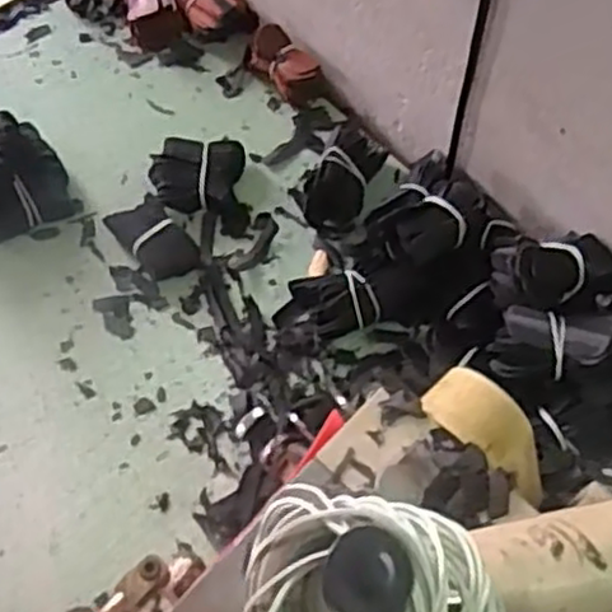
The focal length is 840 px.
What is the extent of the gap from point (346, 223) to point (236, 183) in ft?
0.33

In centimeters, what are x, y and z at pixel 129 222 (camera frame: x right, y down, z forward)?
(-13.9, -6.7, 65.9)

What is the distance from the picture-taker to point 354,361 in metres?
0.63

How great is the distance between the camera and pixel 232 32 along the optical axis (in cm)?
76.4

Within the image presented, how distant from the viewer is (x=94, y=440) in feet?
1.97

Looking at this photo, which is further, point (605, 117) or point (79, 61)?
point (79, 61)

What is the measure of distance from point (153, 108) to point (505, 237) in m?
0.32

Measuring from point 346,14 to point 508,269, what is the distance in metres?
0.24

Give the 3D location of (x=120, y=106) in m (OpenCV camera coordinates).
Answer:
(-0.165, -0.178, 0.730)

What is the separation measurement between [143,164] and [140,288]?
0.364 ft

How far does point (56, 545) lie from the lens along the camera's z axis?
22.62 inches

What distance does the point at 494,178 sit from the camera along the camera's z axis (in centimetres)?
64.5

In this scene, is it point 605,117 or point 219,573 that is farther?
point 605,117

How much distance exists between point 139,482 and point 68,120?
32.4 cm

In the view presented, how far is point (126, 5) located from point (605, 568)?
625 millimetres

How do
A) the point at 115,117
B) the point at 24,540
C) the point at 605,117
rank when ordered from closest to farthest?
the point at 605,117, the point at 24,540, the point at 115,117

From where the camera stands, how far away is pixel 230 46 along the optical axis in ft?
2.54

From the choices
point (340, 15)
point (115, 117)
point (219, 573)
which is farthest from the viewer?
point (115, 117)

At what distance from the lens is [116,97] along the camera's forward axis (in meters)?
0.73

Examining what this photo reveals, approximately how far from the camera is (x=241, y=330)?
638mm

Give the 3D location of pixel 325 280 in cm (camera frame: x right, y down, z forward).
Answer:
(1.4, -2.0, 62.8)

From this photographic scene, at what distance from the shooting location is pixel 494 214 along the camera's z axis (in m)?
0.66

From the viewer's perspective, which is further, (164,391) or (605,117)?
(164,391)
